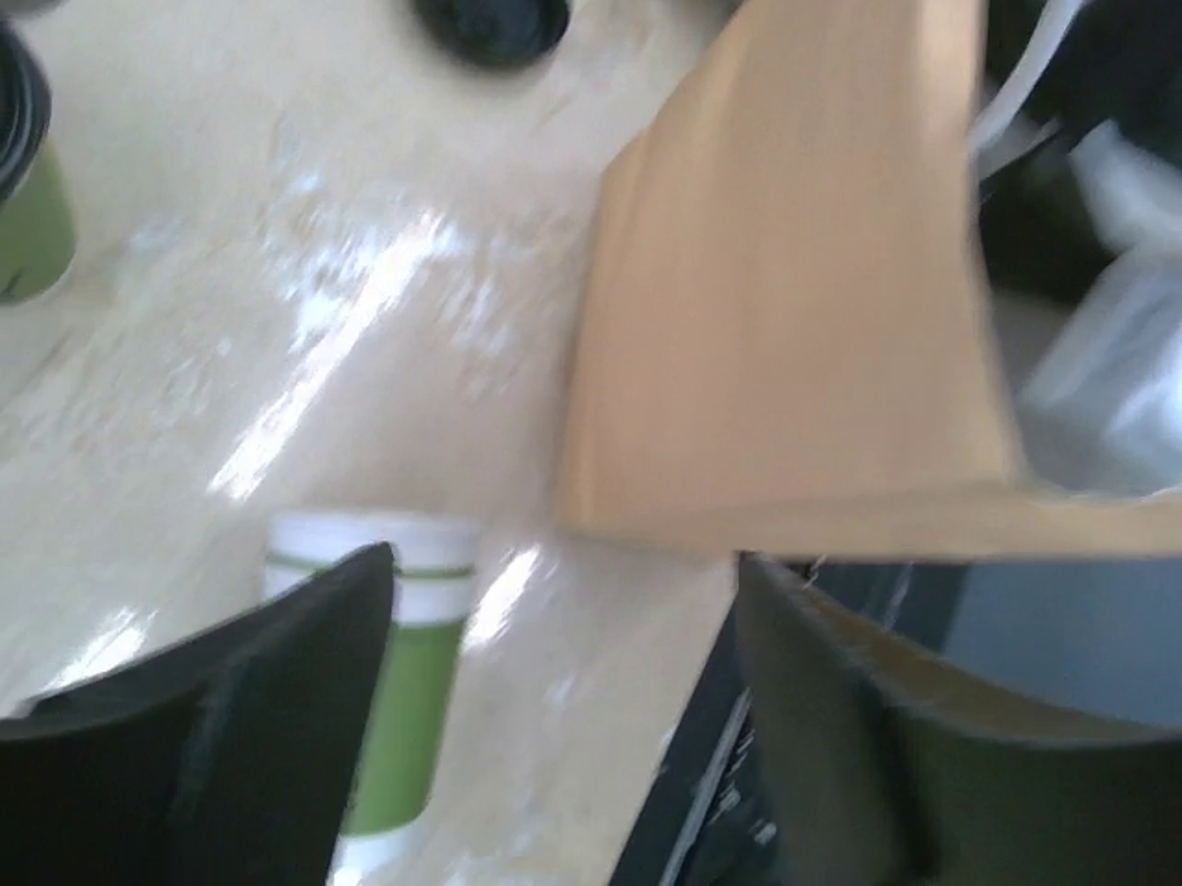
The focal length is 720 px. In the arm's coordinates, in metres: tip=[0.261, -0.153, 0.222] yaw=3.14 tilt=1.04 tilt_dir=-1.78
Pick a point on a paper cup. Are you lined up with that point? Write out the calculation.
Paper cup: pixel (416, 739)
Spot straight below the gripper: (453, 568)
Error right in the image ≈ -0.011 m
Error up in the image ≈ -0.064 m
Image right, in the arm's axes = (cos(yaw), sin(yaw)) = (cos(3.14), sin(3.14)) = (-1.000, 0.002)
Image up, in the arm's axes = (-sin(yaw), cos(yaw)) = (-0.002, -1.000)
Move = error right × image right + error up × image up = -0.011 × (-1.000, 0.002) + (-0.064) × (-0.002, -1.000) = (0.011, 0.064) m
Goal = tip + move = (0.261, -0.153) + (0.011, 0.064) = (0.272, -0.089) m
Distance to move = √(0.011² + 0.064²) = 0.065 m
Lined up (within 0.02 m)? 0.065 ≥ 0.02, so no
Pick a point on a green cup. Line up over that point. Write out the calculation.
Green cup: pixel (34, 211)
Spot straight below the gripper: (453, 568)
Error right in the image ≈ -0.146 m
Error up in the image ≈ 0.118 m
Image right, in the arm's axes = (cos(yaw), sin(yaw)) = (cos(3.14), sin(3.14)) = (-1.000, 0.002)
Image up, in the arm's axes = (-sin(yaw), cos(yaw)) = (-0.002, -1.000)
Move = error right × image right + error up × image up = -0.146 × (-1.000, 0.002) + 0.118 × (-0.002, -1.000) = (0.146, -0.118) m
Goal = tip + move = (0.261, -0.153) + (0.146, -0.118) = (0.407, -0.271) m
Distance to move = √(0.146² + (-0.118)²) = 0.188 m
Lined up before moving (within 0.02 m)? 0.188 ≥ 0.02, so no
